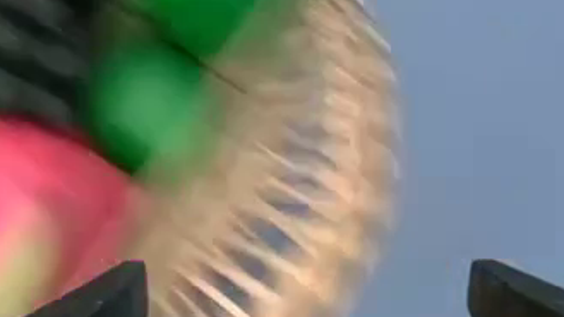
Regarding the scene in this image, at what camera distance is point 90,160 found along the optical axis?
21.3 centimetres

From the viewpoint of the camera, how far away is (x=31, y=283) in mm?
188

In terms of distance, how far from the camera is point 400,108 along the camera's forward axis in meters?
0.330

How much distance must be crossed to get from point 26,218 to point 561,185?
0.901 ft

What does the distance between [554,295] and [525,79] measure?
0.282 meters

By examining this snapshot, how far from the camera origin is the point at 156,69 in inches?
8.94

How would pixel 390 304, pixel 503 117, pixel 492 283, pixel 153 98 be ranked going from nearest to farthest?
pixel 492 283 < pixel 153 98 < pixel 390 304 < pixel 503 117

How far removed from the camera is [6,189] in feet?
0.643

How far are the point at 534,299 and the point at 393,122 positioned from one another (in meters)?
0.246

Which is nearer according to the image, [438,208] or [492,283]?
[492,283]

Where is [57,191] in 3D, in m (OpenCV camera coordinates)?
(-0.083, 0.012, 0.201)

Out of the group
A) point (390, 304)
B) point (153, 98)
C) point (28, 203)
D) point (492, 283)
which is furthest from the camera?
point (390, 304)

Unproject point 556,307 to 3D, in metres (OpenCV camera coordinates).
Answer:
(0.040, 0.022, 0.081)

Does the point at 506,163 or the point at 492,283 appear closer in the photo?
the point at 492,283

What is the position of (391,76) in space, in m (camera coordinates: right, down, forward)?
(0.065, -0.049, 0.338)

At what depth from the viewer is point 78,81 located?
21.9 cm

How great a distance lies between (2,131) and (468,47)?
0.877ft

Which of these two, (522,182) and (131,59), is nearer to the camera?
(131,59)

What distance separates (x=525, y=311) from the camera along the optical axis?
8.7 cm

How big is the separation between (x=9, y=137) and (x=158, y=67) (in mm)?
64

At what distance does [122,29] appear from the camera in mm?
227

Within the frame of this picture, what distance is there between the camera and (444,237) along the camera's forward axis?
30.1 cm

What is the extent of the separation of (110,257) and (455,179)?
0.194 metres
